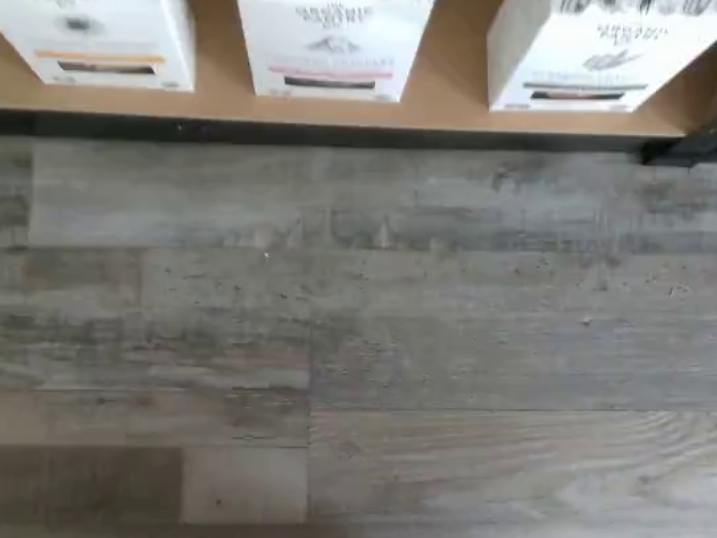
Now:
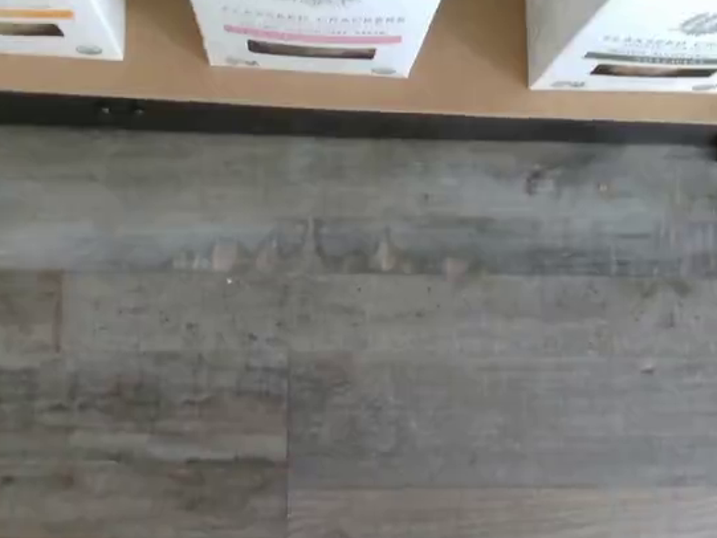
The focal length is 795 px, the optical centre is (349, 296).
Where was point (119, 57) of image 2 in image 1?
[191, 89]
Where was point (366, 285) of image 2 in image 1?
[370, 258]
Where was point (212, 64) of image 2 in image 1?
[258, 94]
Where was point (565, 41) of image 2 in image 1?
[508, 75]
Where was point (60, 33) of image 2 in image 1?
[152, 72]
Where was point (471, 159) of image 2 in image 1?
[450, 163]
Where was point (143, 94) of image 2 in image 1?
[207, 115]
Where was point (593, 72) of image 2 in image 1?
[532, 97]
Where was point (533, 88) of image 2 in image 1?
[492, 109]
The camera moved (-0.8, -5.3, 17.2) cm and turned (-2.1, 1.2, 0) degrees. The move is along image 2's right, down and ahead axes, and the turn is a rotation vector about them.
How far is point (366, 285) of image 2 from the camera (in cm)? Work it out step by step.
Match in image 1: (370, 258)
Lens distortion: small
Corrected for the turn = (370, 258) rotated by (2.1, -1.2, 0) degrees = (353, 229)
Parallax in y = 229 - 285 = -56 px
Pixels from centre = 229 - 296 = -67 px
Depth = (focal length × move down - pixels from centre × move ahead) / parallax = (795 × (-5.3) - (-67) × 17.2) / (-56) = (-4213.5 - (-1152.4)) / (-56) = -3061.1 / (-56) = 54.7 cm
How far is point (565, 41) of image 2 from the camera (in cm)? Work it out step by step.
Match in image 1: (508, 75)
Lens distortion: small
Corrected for the turn = (508, 75) rotated by (2.1, -1.2, 0) degrees = (492, 44)
Parallax in x = 492 - 565 = -73 px
Pixels from centre = 492 - 349 = 143 px
Depth = (focal length × move right - pixels from centre × move ahead) / parallax = (795 × (-0.8) - 143 × 17.2) / (-73) = (-636 - 2459.6) / (-73) = -3095.6 / (-73) = 42.4 cm
